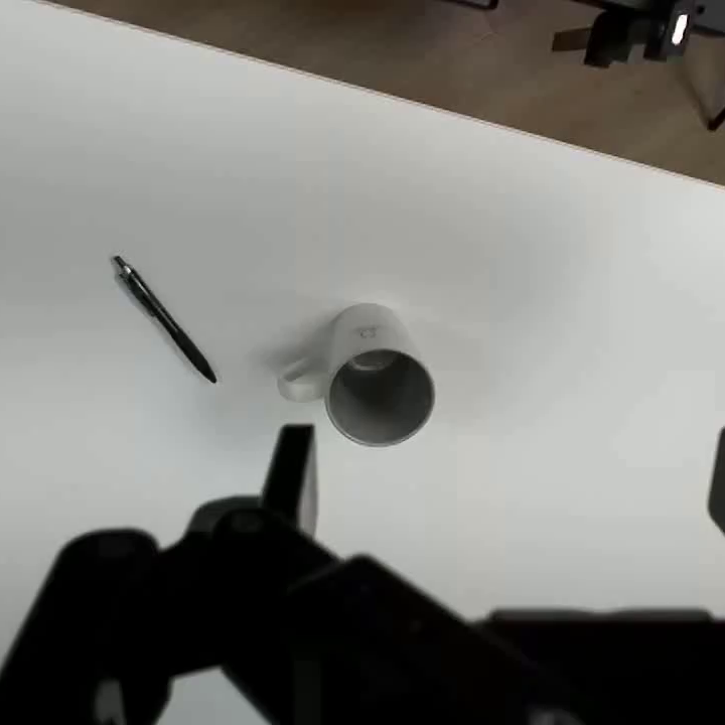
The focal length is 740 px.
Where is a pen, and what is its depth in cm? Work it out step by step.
Location: (165, 319)
Edges: (113, 258), (216, 380)
Span in pixels = sqrt((216 - 113)^2 + (380 - 258)^2) = 160 px
Actual span ≈ 13.9 cm
Depth = focal length * actual span / span in pixels = 740 * 13.9 / 160 = 64.3 cm
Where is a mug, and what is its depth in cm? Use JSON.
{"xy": [372, 337], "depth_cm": 56.8}
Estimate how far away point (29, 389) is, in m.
0.669
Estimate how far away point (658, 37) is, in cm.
54.1
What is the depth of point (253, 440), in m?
0.710
